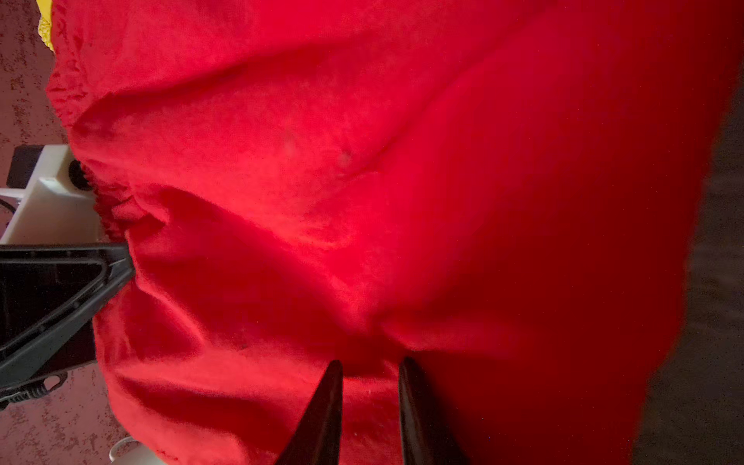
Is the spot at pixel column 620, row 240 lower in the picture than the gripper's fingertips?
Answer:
Nope
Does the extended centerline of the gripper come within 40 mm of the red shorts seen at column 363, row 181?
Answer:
Nope
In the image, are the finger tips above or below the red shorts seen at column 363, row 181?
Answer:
Below
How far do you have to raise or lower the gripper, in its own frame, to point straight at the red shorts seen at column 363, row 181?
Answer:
Up: 64 mm
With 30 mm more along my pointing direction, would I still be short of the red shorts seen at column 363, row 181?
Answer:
Nope
